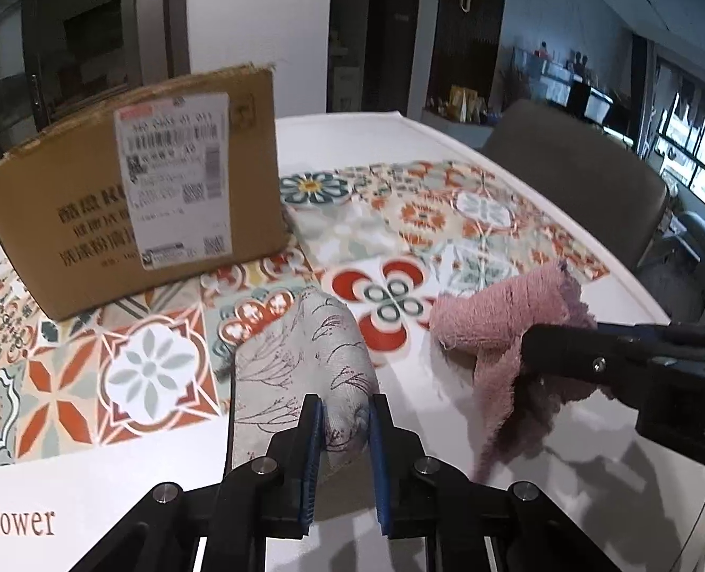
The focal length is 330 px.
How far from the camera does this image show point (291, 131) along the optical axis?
53.0cm

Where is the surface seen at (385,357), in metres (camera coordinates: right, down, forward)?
(0.021, 0.045, 0.201)

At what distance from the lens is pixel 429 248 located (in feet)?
0.951

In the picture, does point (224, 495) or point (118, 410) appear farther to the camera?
point (118, 410)

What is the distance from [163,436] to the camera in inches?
5.85

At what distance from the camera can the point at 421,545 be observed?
4.66 inches

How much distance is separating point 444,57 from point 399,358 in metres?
2.672

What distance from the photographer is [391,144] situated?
50.1 centimetres

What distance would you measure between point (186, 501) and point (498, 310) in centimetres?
13.9

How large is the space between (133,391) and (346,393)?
0.483 ft

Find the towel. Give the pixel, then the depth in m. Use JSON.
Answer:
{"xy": [502, 317], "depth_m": 0.134}

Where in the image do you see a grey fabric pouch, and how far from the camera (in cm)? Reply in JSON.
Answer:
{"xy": [305, 364], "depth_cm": 13.8}

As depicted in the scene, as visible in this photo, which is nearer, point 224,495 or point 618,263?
point 224,495

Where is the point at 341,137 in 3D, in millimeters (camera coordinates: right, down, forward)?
(-16, -253, 513)

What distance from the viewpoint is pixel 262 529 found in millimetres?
57

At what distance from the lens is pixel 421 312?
0.757ft

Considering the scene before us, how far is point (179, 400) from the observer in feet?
0.547

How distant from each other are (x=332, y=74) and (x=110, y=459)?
11.915 ft
